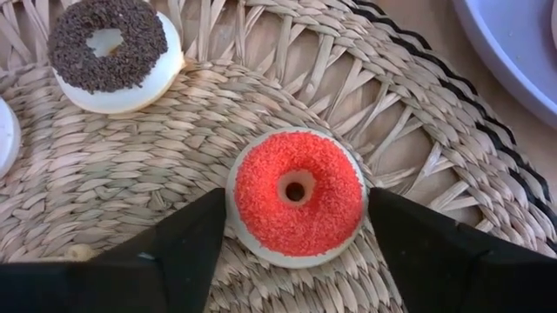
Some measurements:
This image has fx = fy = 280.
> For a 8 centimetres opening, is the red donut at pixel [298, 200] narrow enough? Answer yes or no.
Yes.
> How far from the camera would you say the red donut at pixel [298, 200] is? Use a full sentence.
The depth of the red donut at pixel [298, 200] is 9.8 centimetres.
